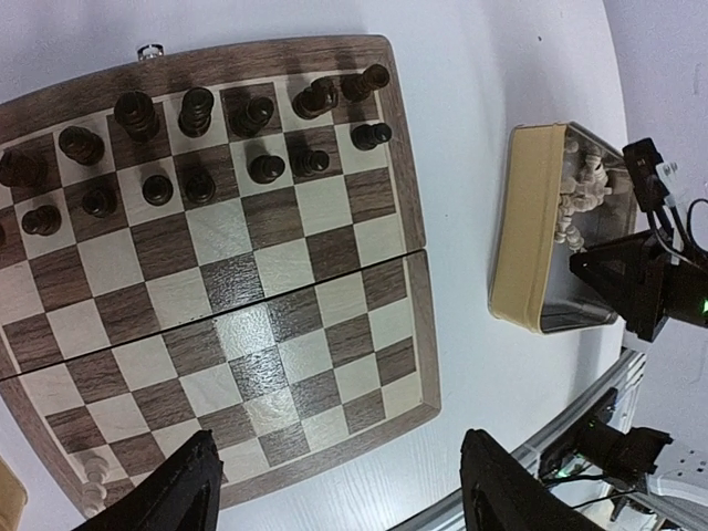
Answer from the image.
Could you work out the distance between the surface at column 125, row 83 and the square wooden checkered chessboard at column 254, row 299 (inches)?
Estimated: 5.4 inches.
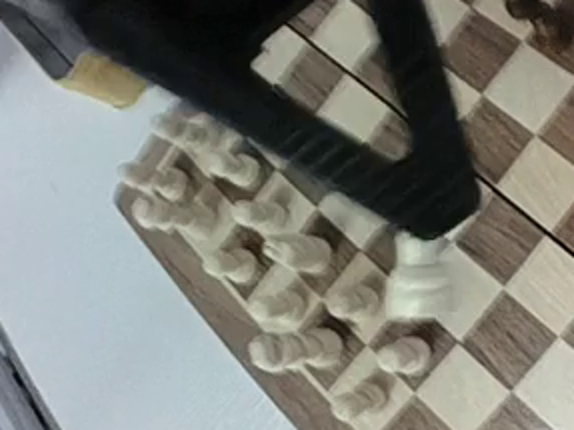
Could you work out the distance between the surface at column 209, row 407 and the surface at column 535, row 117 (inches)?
Estimated: 9.1 inches.
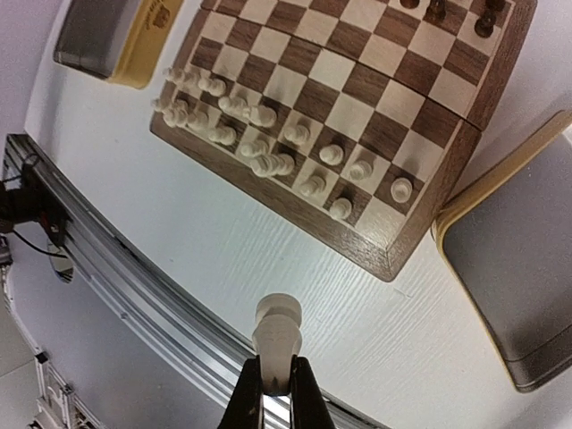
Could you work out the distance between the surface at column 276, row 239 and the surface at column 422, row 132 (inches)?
Estimated: 6.5 inches.
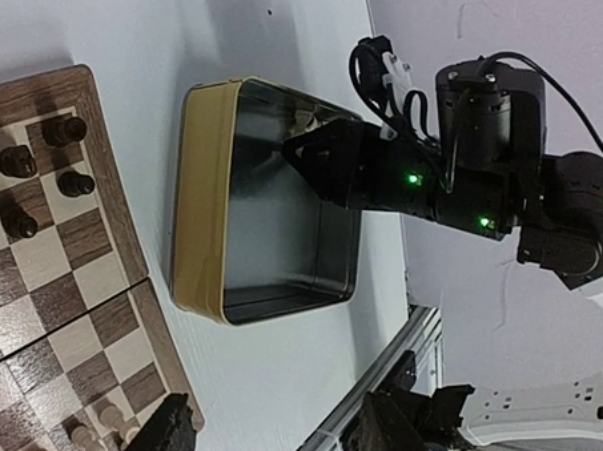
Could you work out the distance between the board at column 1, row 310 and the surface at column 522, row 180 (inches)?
Estimated: 12.5 inches.
